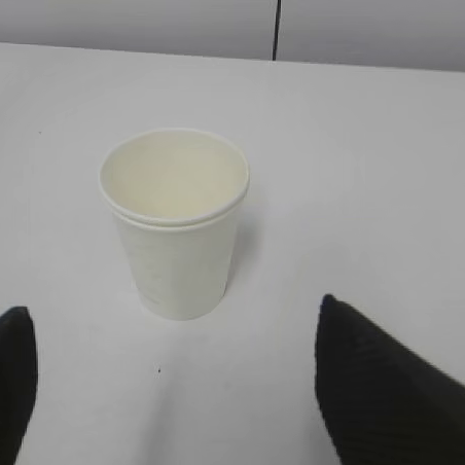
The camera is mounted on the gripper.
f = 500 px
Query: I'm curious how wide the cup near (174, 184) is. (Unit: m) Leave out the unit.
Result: 0.062
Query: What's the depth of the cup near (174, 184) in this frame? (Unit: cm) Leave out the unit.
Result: 28.0
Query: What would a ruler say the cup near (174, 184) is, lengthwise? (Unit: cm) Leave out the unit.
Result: 10.0
